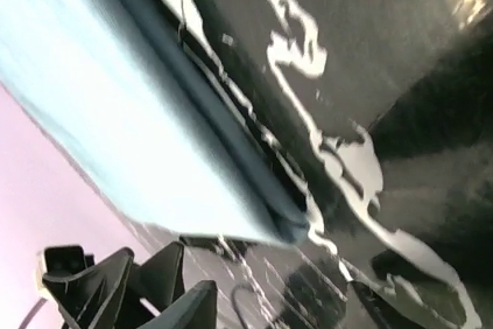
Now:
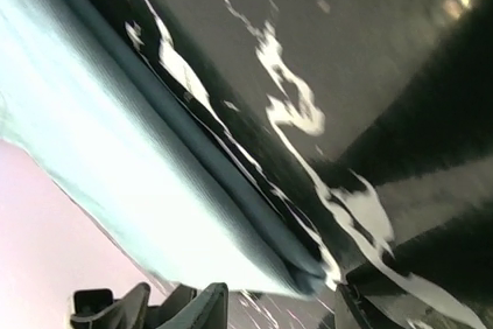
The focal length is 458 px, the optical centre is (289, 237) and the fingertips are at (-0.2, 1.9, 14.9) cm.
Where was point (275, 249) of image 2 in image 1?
[261, 197]
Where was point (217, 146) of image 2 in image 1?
[209, 83]
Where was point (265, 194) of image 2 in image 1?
[254, 137]
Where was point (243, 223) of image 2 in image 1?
[229, 167]
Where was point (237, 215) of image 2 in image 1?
[224, 158]
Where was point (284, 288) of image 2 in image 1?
[266, 237]
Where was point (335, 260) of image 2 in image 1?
[319, 211]
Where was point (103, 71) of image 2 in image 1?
out of view
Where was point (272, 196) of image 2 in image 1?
[261, 140]
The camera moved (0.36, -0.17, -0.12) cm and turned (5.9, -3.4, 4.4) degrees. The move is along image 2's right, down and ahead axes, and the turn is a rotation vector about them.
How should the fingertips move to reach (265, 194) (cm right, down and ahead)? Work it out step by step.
Same point in image 1: (254, 137)
Lens distortion: small
With the camera's turn undone = (254, 137) rotated by (-5.9, 3.4, -4.4) degrees = (276, 188)
Shift in x = 276 - 265 = 11 px
Pixels from centre = 276 - 289 = -13 px
Depth = (focal length * move right - pixels from centre * move ahead) / shift = (458 * 0.36 - (-13) * (-0.12)) / 11 = (164.88 - 1.56) / 11 = 163.32 / 11 = 14.8 cm
Right of the camera = (x - centre x) * depth / focal length = (265 - 289) * 14.8 / 458 = -0.8 cm
Down from the camera = (y - centre y) * depth / focal length = (194 - 237) * 14.8 / 458 = -1.4 cm
Offset = (right, down, depth) - fingertips = (-0.8, -1.4, 14.8) - (-0.2, 1.9, 14.9) = (-0.6, -3.3, -0.1) cm
Would closing now pinch that exact spot? no
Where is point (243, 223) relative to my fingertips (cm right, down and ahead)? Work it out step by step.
Same point in image 1: (229, 167)
Lens distortion: small
With the camera's turn undone = (229, 167) rotated by (-5.9, 3.4, -4.4) degrees = (254, 219)
Shift in x = 254 - 243 = 11 px
Pixels from centre = 254 - 289 = -35 px
Depth = (focal length * move right - pixels from centre * move ahead) / shift = (458 * 0.36 - (-35) * (-0.12)) / 11 = (164.88 - 4.2) / 11 = 160.68 / 11 = 14.6 cm
Right of the camera = (x - centre x) * depth / focal length = (243 - 289) * 14.6 / 458 = -1.5 cm
Down from the camera = (y - centre y) * depth / focal length = (223 - 237) * 14.6 / 458 = -0.4 cm
Offset = (right, down, depth) - fingertips = (-1.5, -0.4, 14.6) - (-0.2, 1.9, 14.9) = (-1.3, -2.3, -0.3) cm
Would closing now pinch that exact spot? no
